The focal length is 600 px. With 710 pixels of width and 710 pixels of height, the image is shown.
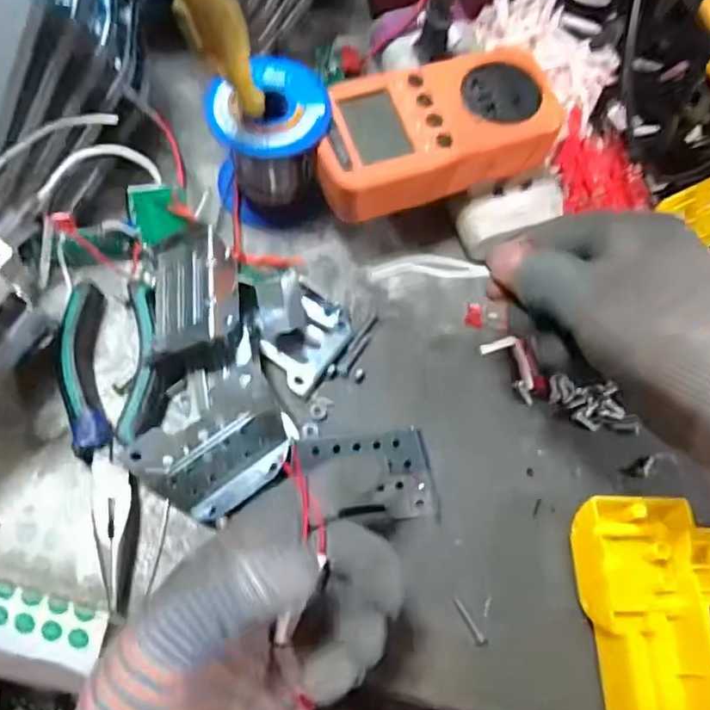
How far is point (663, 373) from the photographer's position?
0.213 m

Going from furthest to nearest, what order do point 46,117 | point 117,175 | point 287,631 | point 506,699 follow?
point 117,175 → point 46,117 → point 506,699 → point 287,631

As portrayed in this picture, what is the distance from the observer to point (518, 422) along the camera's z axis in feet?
1.051

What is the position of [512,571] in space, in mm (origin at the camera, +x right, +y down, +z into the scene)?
(76, 106, 290)

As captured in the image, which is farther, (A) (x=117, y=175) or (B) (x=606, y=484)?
(A) (x=117, y=175)

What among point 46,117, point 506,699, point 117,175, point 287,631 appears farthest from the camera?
point 117,175

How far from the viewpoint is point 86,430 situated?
27.7cm

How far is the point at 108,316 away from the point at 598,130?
0.986 ft

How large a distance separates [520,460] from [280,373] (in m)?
0.132

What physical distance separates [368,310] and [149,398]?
12.7 cm

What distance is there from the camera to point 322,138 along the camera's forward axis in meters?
0.310

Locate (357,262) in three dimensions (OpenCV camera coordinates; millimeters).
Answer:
(1, -53, 352)

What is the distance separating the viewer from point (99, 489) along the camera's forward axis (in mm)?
274

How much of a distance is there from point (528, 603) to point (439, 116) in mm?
245

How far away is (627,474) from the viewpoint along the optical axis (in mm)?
314

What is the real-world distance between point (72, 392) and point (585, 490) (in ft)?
0.853

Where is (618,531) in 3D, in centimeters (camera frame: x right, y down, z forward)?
(12.6, 8.5, 29.0)

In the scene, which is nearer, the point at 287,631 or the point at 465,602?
the point at 287,631

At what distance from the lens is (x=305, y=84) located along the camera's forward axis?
32.0cm

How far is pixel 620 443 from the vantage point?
0.319m

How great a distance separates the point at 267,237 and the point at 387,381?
11.2 cm

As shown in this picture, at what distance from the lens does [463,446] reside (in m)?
0.314

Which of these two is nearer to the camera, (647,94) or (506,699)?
(506,699)
